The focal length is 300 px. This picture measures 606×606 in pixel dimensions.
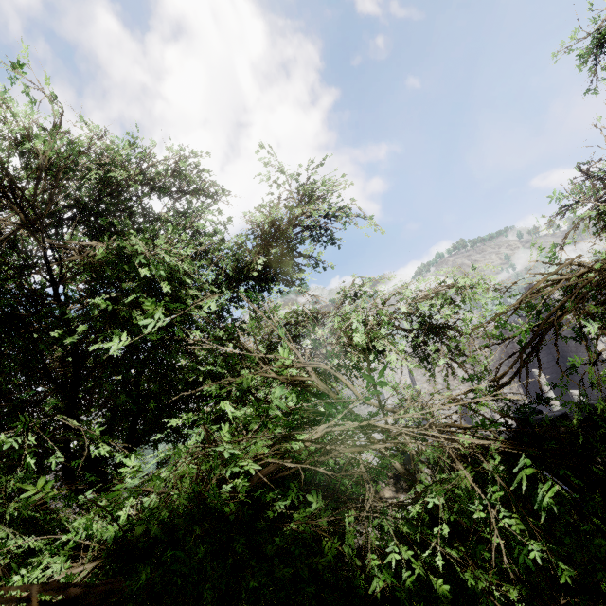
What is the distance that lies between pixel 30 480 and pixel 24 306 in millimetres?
3242

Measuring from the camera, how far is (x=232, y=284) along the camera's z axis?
5164 mm

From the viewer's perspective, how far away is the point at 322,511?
62.8 inches

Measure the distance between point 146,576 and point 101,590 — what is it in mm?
145

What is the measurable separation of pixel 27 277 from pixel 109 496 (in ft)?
10.3

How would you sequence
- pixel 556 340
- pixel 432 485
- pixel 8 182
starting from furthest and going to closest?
pixel 8 182 → pixel 556 340 → pixel 432 485

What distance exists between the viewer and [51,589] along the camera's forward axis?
82 cm

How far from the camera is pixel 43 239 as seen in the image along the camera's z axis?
2.75 m

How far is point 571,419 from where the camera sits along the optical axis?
20.0 ft

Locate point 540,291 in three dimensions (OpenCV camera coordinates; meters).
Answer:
(1.45, -0.07, 1.86)

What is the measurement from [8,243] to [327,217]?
4.32 m

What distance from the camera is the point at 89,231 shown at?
172 inches

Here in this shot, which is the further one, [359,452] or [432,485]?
[359,452]

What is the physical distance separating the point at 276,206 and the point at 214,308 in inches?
131

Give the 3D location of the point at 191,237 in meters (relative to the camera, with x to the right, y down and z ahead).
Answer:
(-1.98, -1.17, 5.38)

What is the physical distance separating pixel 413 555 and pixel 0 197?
6.54m

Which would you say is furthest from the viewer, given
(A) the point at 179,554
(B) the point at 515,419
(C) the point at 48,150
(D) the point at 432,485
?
(C) the point at 48,150

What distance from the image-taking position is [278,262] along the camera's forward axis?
546cm

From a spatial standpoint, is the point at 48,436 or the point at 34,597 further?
the point at 48,436

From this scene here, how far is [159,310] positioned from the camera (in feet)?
6.28

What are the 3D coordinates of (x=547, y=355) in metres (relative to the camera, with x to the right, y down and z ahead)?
(18.43, 3.96, 22.81)

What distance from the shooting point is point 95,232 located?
492 centimetres

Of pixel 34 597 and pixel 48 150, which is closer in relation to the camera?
pixel 34 597
